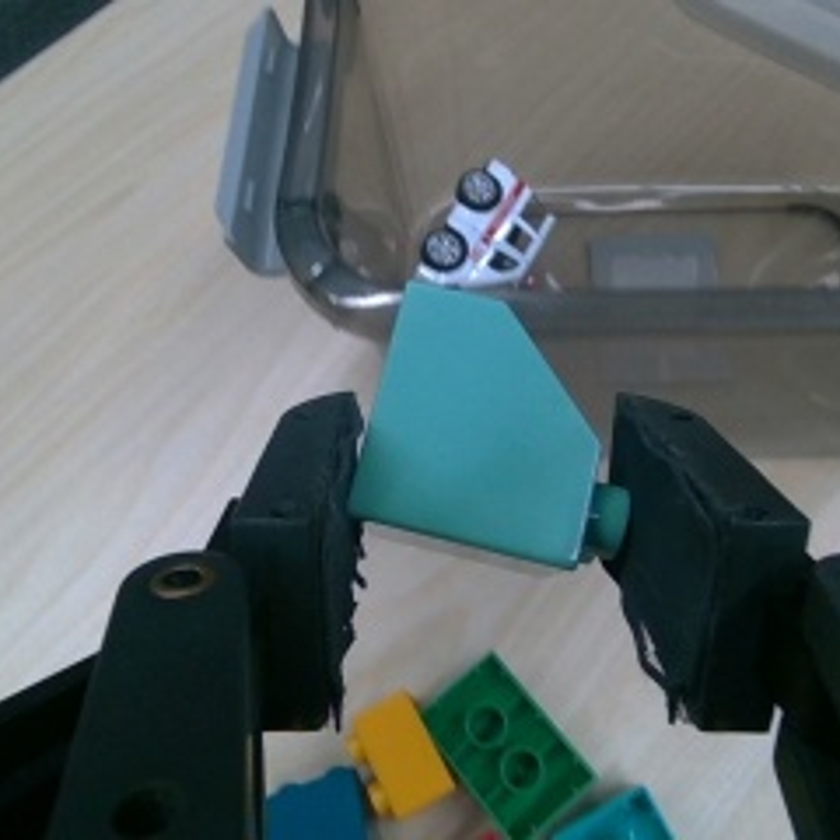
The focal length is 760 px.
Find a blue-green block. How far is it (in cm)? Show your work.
Pixel: (477, 467)
Endpoints: (379, 397), (596, 451)
Span in the image = sqrt((596 - 379)^2 + (451 - 397)^2) = 224 px
Real span ≈ 2.9 cm
Distance from the camera = focal length * real span / span in the image = 760 * 2.9 / 224 = 9.8 cm
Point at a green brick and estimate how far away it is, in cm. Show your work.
Pixel: (523, 771)
Endpoints: (466, 787), (549, 717)
Span in the image = sqrt((549 - 466)^2 + (787 - 717)^2) = 109 px
Real span ≈ 3.2 cm
Distance from the camera = focal length * real span / span in the image = 760 * 3.2 / 109 = 22.3 cm
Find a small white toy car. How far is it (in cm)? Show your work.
Pixel: (477, 253)
Endpoints: (449, 214), (534, 256)
Span in the image = sqrt((534 - 449)^2 + (256 - 214)^2) = 95 px
Real span ≈ 3.5 cm
Distance from the camera = focal length * real span / span in the image = 760 * 3.5 / 95 = 28.0 cm
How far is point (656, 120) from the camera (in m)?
0.351
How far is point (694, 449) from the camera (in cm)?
9.0
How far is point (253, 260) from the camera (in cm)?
20.5
